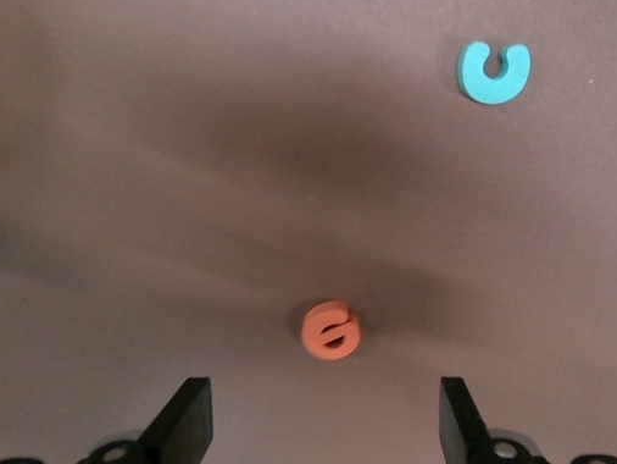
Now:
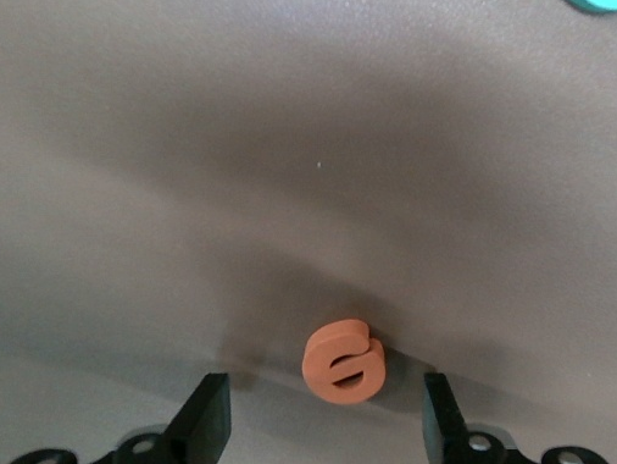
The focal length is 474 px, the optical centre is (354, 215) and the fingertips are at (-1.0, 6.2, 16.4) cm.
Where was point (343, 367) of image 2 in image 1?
[330, 333]
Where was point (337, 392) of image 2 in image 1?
[327, 351]
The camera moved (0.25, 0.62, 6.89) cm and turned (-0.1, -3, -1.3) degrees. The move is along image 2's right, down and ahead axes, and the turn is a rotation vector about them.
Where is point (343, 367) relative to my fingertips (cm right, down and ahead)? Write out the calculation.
Same point in image 1: (330, 333)
Lens distortion: small
Corrected for the turn = (330, 333) rotated by (0.1, 3, 1.3) degrees = (352, 332)
Shift in y = 332 - 367 = -35 px
Pixels from centre = 332 - 215 = 117 px
Depth = (focal length * move down - pixels from centre * move ahead) / shift = (474 * 0.62 - 117 * 6.89) / (-35) = (293.88 - 806.13) / (-35) = -512.25 / (-35) = 14.6 cm
Right of the camera = (x - centre x) * depth / focal length = (343 - 354) * 14.6 / 474 = -0.3 cm
Down from the camera = (y - centre y) * depth / focal length = (367 - 215) * 14.6 / 474 = 4.7 cm
From the fingertips = (right, down, depth) - fingertips = (-0.3, 4.7, 14.6) - (-1.0, 6.2, 16.4) = (0.7, -1.5, -1.8) cm
Between the fingers? maybe
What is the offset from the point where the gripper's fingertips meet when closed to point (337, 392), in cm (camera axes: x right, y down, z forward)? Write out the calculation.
Same point in image 1: (327, 351)
Lens distortion: small
Corrected for the turn = (327, 351) rotated by (0.1, 3, 1.3) degrees = (349, 349)
Shift in y = 349 - 392 = -43 px
Pixels from centre = 349 - 215 = 134 px
Depth = (focal length * move down - pixels from centre * move ahead) / shift = (474 * 0.62 - 134 * 6.89) / (-43) = (293.88 - 923.26) / (-43) = -629.38 / (-43) = 14.6 cm
Right of the camera = (x - centre x) * depth / focal length = (337 - 354) * 14.6 / 474 = -0.5 cm
Down from the camera = (y - centre y) * depth / focal length = (392 - 215) * 14.6 / 474 = 5.5 cm
From the fingertips = (right, down, depth) - fingertips = (-0.5, 5.5, 14.6) - (-1.0, 6.2, 16.4) = (0.5, -0.7, -1.8) cm
Between the fingers? yes
